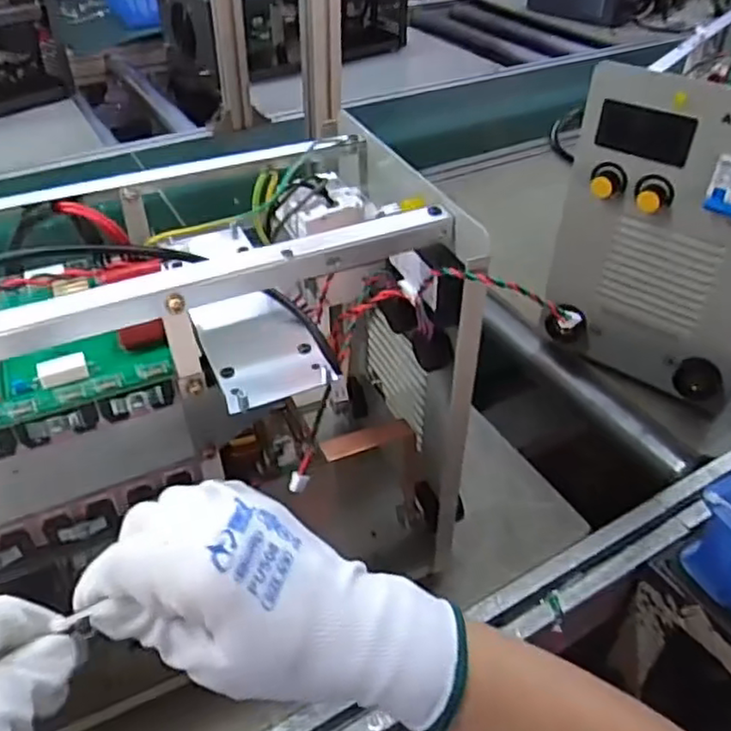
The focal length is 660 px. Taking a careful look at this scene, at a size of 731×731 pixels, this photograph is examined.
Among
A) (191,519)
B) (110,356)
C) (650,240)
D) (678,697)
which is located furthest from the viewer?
(678,697)

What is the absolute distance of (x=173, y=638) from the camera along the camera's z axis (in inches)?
11.11

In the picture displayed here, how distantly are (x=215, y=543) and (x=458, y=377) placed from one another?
0.171m

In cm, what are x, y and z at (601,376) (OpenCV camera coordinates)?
(25.1, 1.1, 70.7)

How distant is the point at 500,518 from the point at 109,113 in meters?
1.713

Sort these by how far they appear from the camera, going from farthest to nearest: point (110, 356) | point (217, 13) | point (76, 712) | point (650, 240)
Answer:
point (217, 13) > point (650, 240) > point (76, 712) > point (110, 356)

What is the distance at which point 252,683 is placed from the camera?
0.280 m

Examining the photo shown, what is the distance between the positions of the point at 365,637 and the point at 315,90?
2.496ft

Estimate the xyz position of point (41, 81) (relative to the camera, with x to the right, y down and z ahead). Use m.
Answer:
(-0.684, -0.602, 1.357)

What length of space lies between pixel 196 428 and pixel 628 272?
0.453 meters

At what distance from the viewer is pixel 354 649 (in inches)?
11.17

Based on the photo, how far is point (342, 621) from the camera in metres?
0.287

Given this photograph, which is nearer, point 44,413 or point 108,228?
point 44,413

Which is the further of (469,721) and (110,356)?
(110,356)

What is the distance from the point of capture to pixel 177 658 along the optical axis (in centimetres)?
28.3

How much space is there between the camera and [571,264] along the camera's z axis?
663 mm

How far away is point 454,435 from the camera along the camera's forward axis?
431mm

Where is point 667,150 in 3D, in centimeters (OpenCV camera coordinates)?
(25.8, -18.4, 55.6)

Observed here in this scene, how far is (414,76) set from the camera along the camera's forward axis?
1.554 m

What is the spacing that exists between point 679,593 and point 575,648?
0.177 metres

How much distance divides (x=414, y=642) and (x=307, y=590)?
0.177 ft

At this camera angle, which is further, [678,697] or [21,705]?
[678,697]

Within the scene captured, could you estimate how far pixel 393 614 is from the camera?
0.996ft
